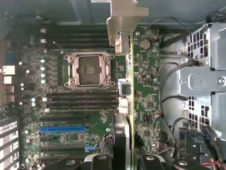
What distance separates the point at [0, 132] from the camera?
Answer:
About 30.8 centimeters.
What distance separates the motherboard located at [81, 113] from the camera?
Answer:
About 37.9 centimeters.
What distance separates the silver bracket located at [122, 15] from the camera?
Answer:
About 12.7 centimeters.
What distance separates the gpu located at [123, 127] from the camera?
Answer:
About 13.9 centimeters.
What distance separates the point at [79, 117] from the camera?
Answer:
About 37.6 centimeters.
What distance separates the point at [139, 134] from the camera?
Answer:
About 38.3 centimeters.
